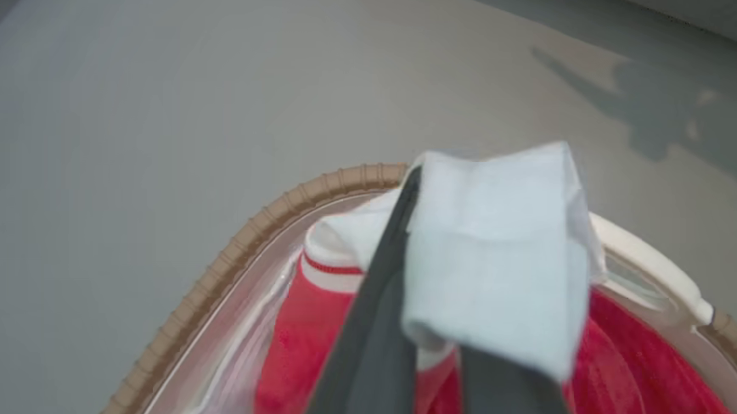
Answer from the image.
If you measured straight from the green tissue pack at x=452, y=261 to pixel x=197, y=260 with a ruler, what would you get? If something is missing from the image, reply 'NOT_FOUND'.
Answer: NOT_FOUND
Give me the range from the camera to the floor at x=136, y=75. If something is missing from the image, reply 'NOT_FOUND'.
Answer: 14.8 inches
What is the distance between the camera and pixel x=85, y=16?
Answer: 15.7 inches
